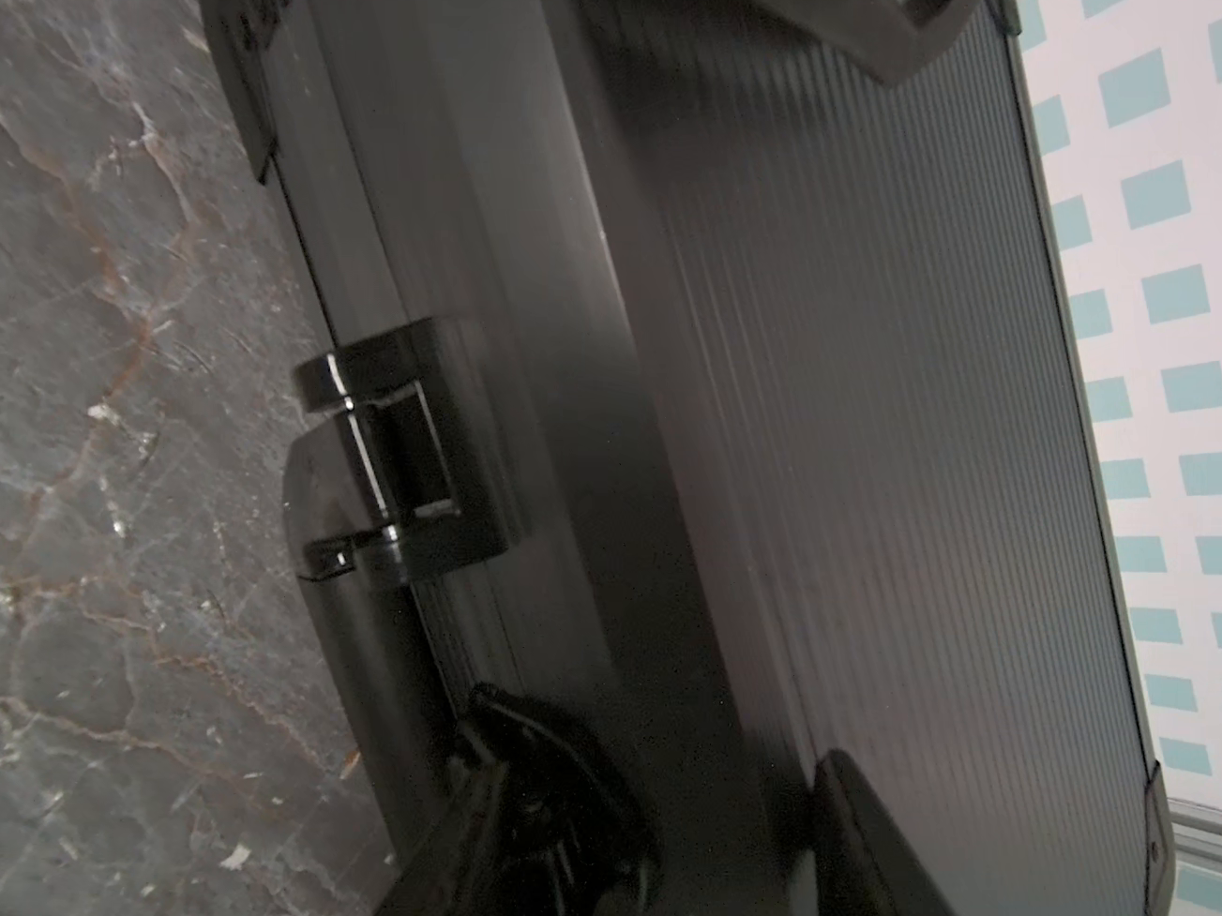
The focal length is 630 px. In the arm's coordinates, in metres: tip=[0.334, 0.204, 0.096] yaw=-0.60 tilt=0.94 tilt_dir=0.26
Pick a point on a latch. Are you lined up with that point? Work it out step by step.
Latch: pixel (389, 457)
Where the gripper would land if lowered straight down: (656, 815)
Error right in the image ~ -0.037 m
Error up in the image ~ 0.049 m
Image right, in the arm's axes = (cos(yaw), sin(yaw)) = (cos(-0.60), sin(-0.60)) = (0.825, -0.565)
Image up, in the arm's axes = (-sin(yaw), cos(yaw)) = (0.565, 0.825)
Move = error right * image right + error up * image up = -0.037 * (0.825, -0.565) + 0.049 * (0.565, 0.825) = (-0.003, 0.061) m
Target = tip + move = (0.334, 0.204) + (-0.003, 0.061) = (0.331, 0.265) m
Length of the move = sqrt((-0.003)**2 + 0.061**2) = 0.061 m
Lined up (within 0.02 m)? 0.061 >= 0.02, so no
